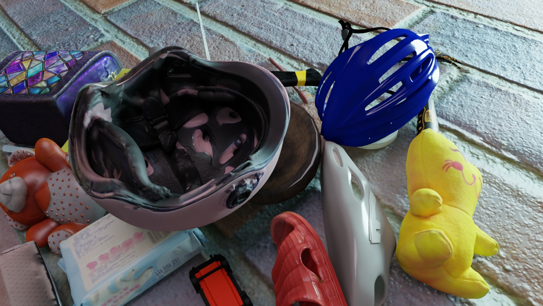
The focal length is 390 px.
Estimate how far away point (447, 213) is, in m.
0.444
